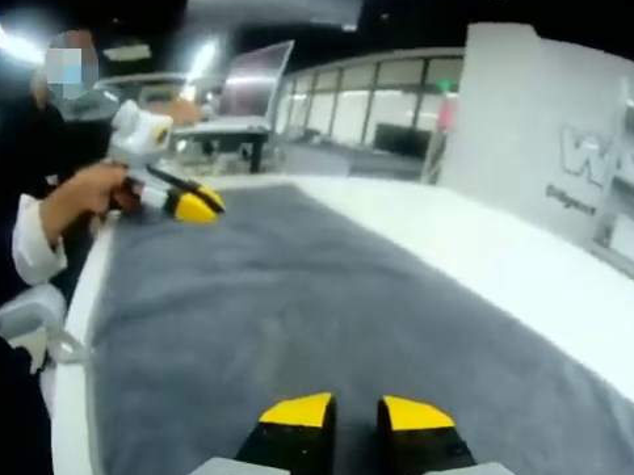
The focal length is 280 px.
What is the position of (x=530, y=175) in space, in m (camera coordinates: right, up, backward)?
(1.963, 0.653, -1.988)

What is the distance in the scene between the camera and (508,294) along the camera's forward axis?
0.875ft

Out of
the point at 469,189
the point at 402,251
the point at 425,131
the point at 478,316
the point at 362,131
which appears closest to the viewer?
the point at 478,316

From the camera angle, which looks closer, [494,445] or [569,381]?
[494,445]

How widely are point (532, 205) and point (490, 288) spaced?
252.0 centimetres

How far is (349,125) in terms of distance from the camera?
4.49 m

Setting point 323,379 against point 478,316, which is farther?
point 478,316

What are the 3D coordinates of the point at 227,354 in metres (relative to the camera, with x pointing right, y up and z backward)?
(-0.055, -0.069, -0.150)

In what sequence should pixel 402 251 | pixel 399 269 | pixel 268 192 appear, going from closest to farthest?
pixel 399 269 → pixel 402 251 → pixel 268 192

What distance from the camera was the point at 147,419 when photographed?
96mm

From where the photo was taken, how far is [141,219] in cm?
33.7

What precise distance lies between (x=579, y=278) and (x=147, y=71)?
5.55m

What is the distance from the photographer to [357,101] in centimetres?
428.4

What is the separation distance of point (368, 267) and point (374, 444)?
0.640 ft

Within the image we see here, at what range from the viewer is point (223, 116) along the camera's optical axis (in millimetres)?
829

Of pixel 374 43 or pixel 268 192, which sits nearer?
pixel 268 192

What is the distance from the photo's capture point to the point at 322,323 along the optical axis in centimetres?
19.0

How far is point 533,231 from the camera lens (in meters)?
0.68

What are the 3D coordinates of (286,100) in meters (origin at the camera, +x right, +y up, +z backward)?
(-0.667, 2.807, -5.166)

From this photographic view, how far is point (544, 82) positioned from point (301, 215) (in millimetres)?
2893

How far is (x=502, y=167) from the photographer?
224.1 cm

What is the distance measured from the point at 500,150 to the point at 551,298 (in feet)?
8.66

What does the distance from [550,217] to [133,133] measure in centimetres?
281.5
